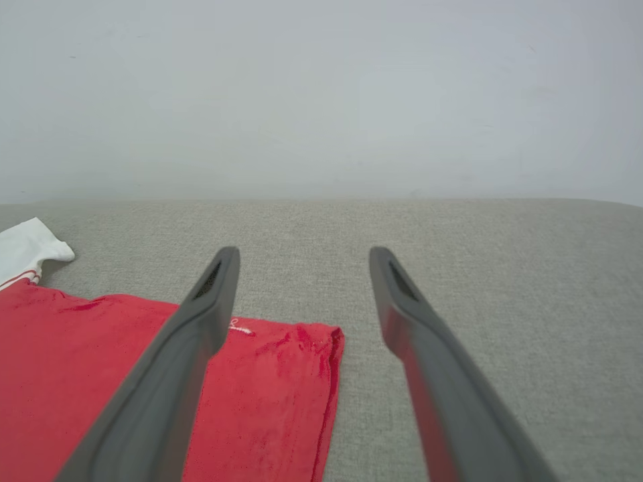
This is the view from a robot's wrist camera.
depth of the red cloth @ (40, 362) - 22 cm
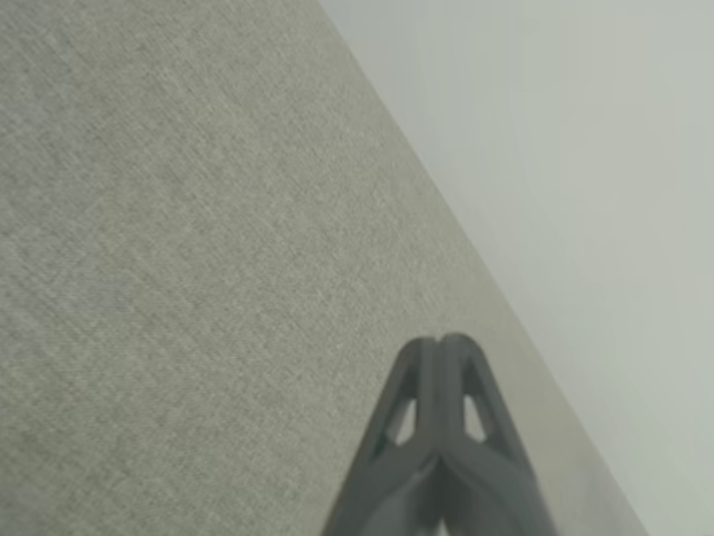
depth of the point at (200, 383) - 21 cm
